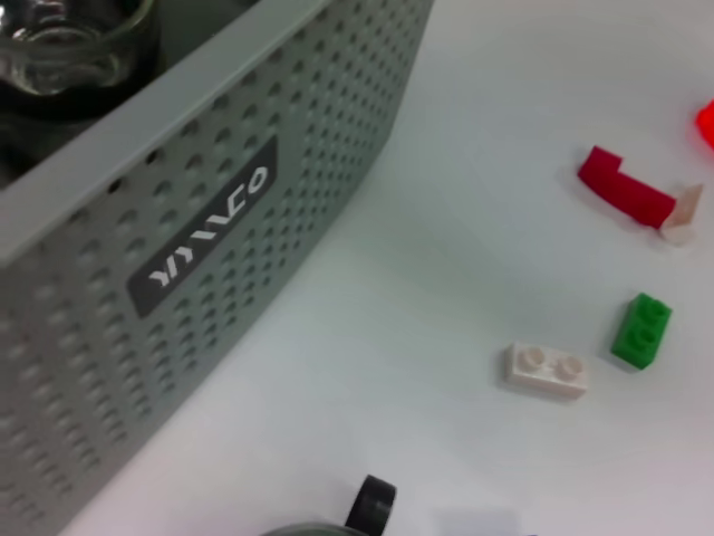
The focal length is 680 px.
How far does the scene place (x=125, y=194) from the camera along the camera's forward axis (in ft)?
0.451

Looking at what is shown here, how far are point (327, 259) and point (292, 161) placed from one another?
0.102 metres

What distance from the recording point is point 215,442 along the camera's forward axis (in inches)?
10.02

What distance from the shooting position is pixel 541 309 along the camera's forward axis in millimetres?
309

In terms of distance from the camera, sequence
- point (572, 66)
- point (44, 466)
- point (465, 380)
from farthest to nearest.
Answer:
point (572, 66), point (465, 380), point (44, 466)

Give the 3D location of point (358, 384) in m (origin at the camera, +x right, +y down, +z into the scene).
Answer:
(0.004, 0.046, 0.275)

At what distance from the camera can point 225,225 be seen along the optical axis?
187 mm

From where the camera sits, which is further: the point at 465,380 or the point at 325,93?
the point at 465,380

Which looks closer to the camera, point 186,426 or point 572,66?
point 186,426

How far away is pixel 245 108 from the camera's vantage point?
0.527 ft

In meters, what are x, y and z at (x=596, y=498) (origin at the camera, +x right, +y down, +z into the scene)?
(0.095, 0.088, 0.266)

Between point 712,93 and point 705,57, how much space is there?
0.107 feet

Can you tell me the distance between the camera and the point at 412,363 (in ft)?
0.933

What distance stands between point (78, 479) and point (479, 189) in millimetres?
226

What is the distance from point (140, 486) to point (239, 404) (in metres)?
0.045

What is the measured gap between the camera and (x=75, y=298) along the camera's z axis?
0.144 metres

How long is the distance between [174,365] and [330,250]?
0.365ft

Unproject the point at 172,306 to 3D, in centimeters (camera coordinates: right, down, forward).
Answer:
(-4.9, 0.9, 18.7)

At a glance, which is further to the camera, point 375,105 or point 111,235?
point 375,105

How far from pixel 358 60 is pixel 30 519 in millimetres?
166

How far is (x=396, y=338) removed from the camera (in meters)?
0.289

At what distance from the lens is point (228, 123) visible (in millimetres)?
157

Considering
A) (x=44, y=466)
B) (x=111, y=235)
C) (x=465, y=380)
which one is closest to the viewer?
(x=111, y=235)
